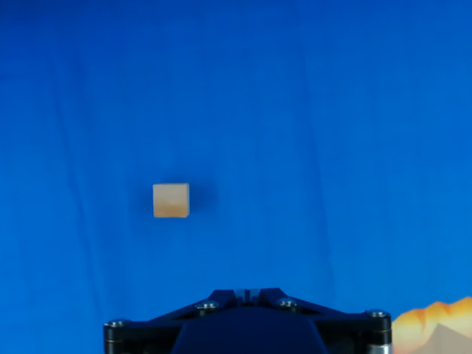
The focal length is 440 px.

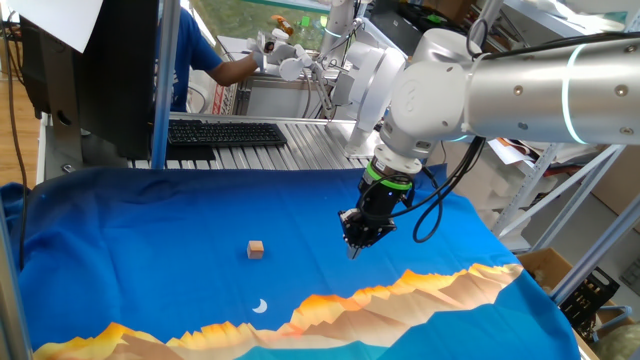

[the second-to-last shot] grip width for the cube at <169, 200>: 3.3 centimetres
